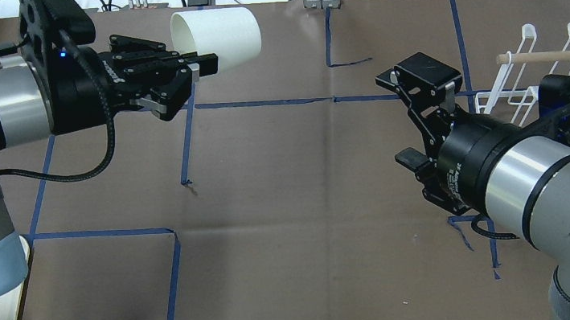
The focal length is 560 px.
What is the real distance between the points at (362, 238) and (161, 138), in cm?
39.8
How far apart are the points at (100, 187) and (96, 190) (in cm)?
0.7
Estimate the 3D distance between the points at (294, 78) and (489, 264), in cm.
47.1
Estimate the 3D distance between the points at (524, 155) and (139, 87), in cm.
35.7
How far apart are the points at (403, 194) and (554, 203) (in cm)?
52.6
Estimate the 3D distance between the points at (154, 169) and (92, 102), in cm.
43.8
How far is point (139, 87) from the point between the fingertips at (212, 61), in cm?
10.5
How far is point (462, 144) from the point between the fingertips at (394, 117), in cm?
14.1
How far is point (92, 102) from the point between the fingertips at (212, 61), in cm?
15.1
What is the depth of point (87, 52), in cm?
51.6
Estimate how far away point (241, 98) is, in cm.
99.2
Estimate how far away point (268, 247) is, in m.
0.87
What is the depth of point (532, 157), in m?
0.40
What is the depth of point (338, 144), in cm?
94.7
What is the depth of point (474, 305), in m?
0.82
